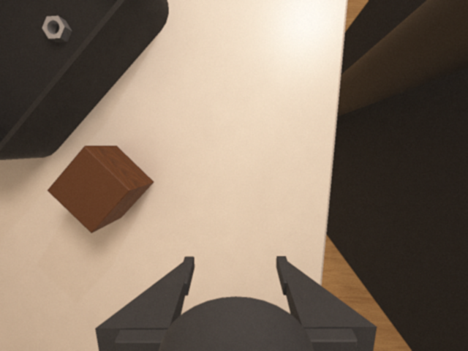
the bin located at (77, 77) offset from fingertips: Left: 5 in, up: 4 in and forward: 3 in.
the cube left/right of gripper: Left.
gripper-frame offset to the nut: Left: 7 in, up: 6 in and forward: 6 in.
